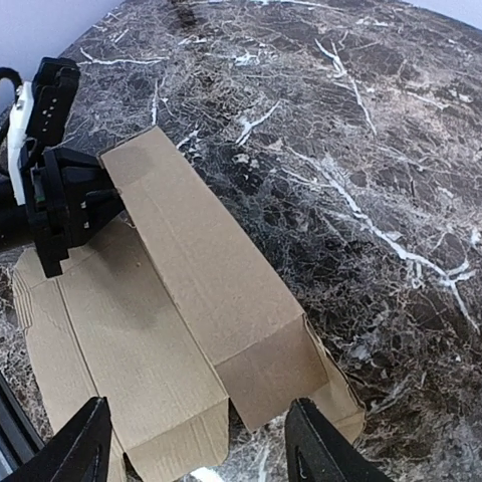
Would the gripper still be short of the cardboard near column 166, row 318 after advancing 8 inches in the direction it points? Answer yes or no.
no
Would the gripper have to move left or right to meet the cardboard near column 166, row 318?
left
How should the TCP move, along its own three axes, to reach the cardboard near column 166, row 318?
left: 1.0 inches, down: 2.8 inches and forward: 5.4 inches
